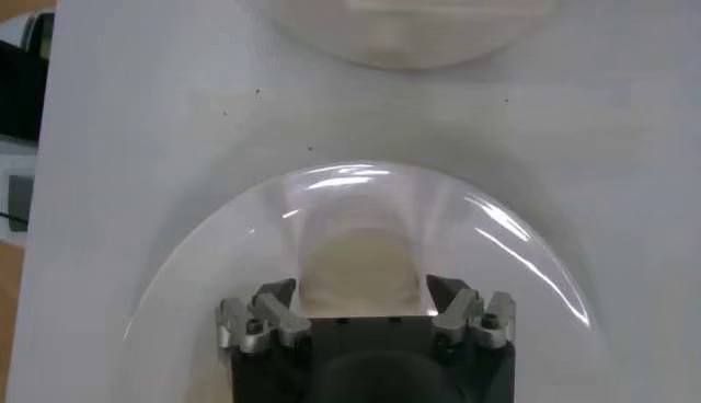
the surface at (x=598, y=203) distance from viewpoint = 26.5 cm
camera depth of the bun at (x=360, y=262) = 24.9 cm
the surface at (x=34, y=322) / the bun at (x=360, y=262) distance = 23.4 cm
